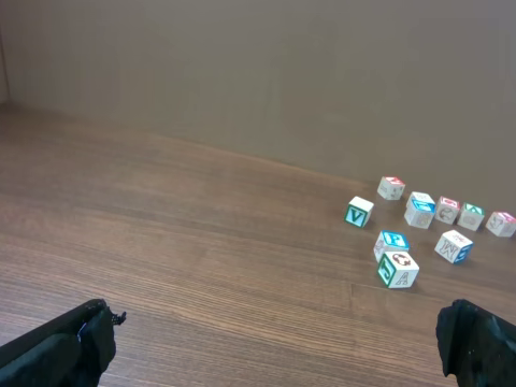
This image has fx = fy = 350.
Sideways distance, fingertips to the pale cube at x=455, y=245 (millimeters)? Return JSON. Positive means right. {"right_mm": 226}
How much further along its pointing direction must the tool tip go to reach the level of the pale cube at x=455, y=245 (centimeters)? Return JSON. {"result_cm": 30.7}
